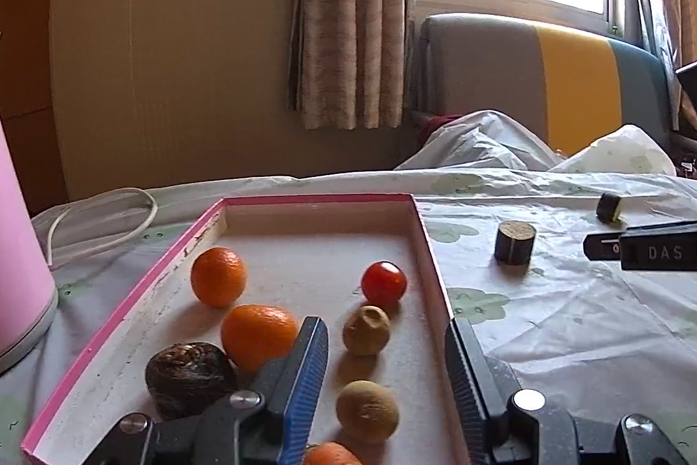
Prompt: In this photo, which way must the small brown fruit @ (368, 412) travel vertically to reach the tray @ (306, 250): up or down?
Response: up

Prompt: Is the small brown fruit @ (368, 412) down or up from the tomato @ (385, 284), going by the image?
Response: down

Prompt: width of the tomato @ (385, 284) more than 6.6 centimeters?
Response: no

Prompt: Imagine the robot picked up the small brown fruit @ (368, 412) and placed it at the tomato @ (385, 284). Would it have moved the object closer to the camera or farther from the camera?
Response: farther

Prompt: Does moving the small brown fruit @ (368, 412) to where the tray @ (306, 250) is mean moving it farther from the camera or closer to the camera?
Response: farther

